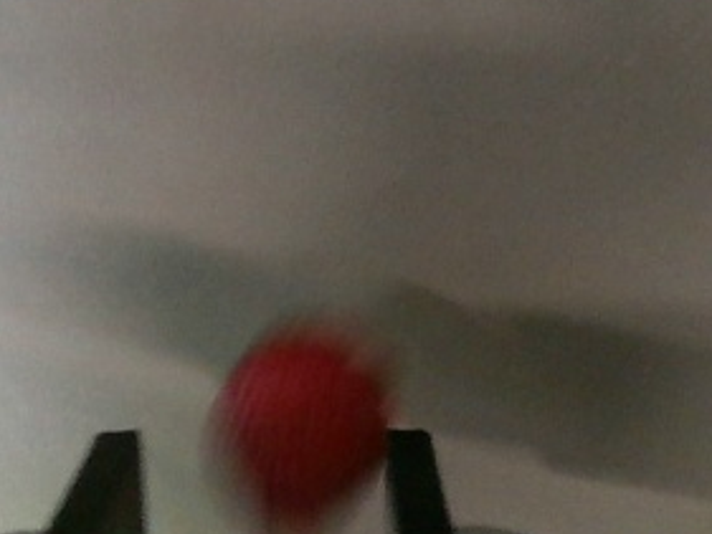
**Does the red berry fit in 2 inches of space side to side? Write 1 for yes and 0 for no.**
1

